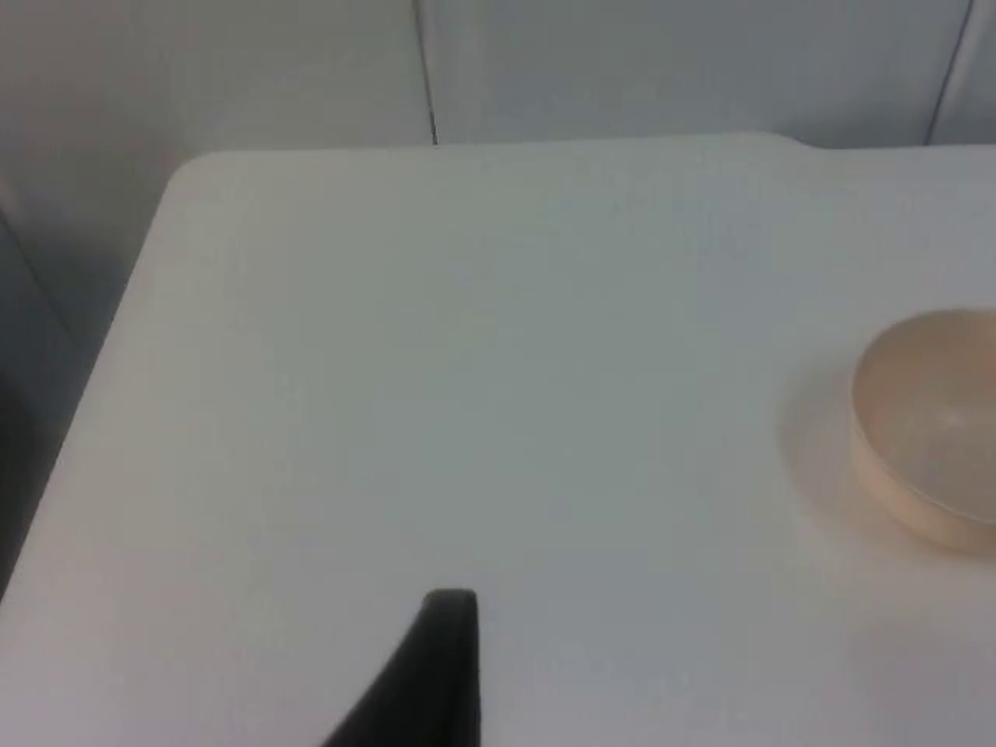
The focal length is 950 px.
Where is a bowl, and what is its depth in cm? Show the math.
Location: (934, 428)
Opposite edges: (922, 313), (922, 537)
Span in pixels = 537 - 313 = 224 px
True span ~ 12.7 cm
Depth = focal length * true span / span in pixels = 950 * 12.7 / 224 = 53.9 cm
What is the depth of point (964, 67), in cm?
72.5
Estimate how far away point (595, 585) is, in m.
0.514
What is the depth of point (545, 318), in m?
0.648
